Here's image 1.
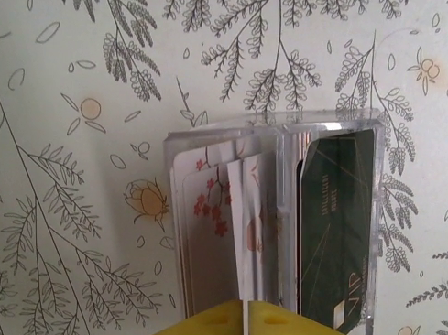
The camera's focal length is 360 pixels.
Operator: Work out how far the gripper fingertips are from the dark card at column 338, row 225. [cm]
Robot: 5.9
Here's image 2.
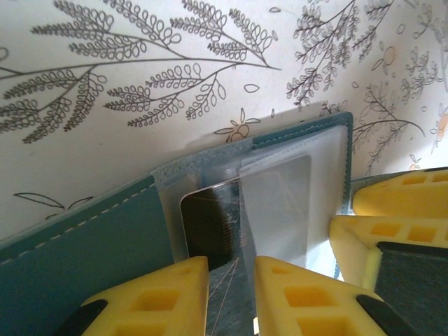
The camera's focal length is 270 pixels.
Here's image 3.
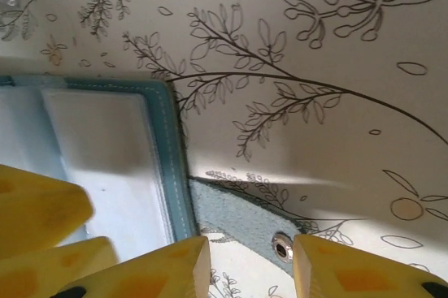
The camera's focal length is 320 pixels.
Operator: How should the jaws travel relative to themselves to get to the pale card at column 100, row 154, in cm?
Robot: left 6.5, up 0.4, forward 5.1
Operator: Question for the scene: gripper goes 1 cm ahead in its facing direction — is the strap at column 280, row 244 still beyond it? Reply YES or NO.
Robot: YES
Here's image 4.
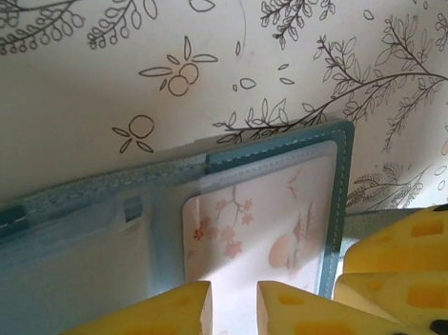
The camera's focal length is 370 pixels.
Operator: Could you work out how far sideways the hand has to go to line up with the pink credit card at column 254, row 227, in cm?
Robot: right 0.6
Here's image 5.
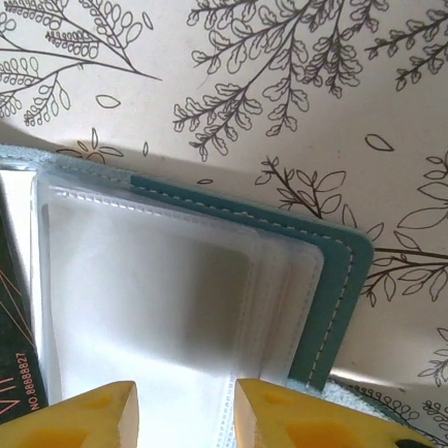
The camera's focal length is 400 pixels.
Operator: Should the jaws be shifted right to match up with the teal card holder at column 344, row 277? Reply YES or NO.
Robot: YES
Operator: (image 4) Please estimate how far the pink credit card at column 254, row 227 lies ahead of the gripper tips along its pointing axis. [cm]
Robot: 2.0
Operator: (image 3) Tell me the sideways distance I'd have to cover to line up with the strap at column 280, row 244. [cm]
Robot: right 1.1
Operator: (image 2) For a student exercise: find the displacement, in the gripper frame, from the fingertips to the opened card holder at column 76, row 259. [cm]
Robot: left 4.0, up 2.1, back 1.8
